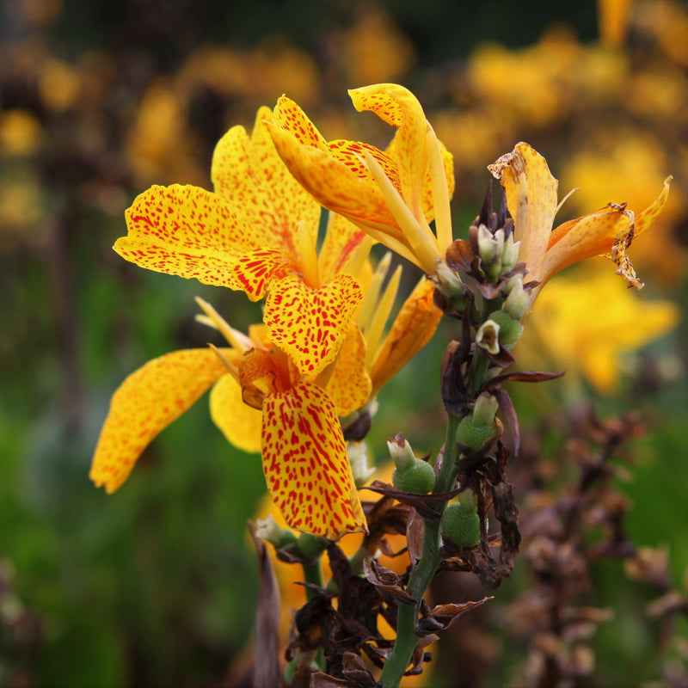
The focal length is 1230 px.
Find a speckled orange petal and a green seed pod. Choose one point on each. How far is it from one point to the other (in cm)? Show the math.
Speckled orange petal: at (309, 462), depth: about 37.7 cm
Green seed pod: at (461, 525), depth: about 35.7 cm
Gap in the image plane: about 4.8 cm
Depth gap = 37.7 - 35.7 = 2.0 cm
Distance = sqrt(gap in the image plane^2 + depth gap^2) = sqrt(4.8^2 + 2.0^2) = 5.2 cm
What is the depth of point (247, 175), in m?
0.45
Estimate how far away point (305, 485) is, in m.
0.38
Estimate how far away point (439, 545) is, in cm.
36.7
